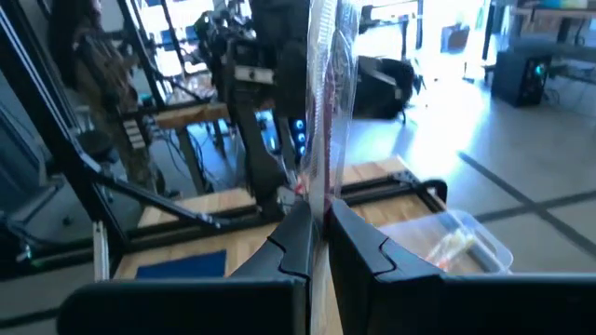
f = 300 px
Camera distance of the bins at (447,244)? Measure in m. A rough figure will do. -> 0.5
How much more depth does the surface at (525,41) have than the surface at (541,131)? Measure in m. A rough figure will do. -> 0.5
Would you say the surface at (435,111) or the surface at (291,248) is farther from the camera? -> surface at (435,111)
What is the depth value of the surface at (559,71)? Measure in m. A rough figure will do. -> 2.9
